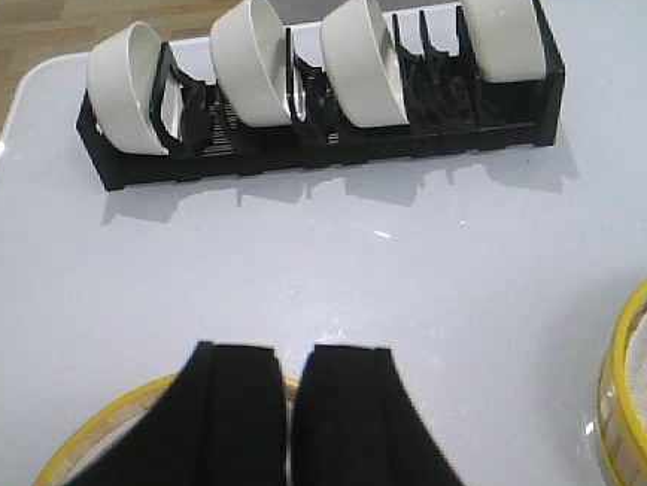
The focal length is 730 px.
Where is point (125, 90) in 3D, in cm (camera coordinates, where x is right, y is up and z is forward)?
(-16.4, 12.7, 59.9)

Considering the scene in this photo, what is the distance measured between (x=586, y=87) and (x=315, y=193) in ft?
0.895

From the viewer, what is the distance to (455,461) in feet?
1.566

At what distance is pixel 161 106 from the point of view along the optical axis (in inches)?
26.06

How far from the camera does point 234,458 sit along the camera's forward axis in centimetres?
8.6

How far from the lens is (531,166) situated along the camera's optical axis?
2.077ft

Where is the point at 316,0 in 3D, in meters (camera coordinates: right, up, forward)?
(-0.012, 0.438, 1.319)

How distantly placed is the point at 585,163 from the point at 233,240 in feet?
0.998

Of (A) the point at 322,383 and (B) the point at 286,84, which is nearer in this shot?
(A) the point at 322,383

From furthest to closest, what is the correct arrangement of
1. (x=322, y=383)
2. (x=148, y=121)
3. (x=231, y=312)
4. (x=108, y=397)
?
1. (x=148, y=121)
2. (x=231, y=312)
3. (x=108, y=397)
4. (x=322, y=383)

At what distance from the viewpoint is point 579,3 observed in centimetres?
76.6

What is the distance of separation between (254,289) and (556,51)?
312 millimetres

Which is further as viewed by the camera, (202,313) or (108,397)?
(202,313)

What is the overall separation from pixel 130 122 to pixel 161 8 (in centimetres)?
200.6

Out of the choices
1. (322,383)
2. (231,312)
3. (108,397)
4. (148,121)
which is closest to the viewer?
(322,383)

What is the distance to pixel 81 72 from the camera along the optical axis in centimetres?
79.0

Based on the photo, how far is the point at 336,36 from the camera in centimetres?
59.2

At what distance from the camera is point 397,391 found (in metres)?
0.103

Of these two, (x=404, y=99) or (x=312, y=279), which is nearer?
(x=312, y=279)

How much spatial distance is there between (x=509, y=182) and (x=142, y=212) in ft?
1.052

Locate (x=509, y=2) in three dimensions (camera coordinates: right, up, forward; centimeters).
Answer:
(14.1, 18.4, 56.5)

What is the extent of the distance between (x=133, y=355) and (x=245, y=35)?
0.273m

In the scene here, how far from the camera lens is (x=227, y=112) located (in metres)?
0.690
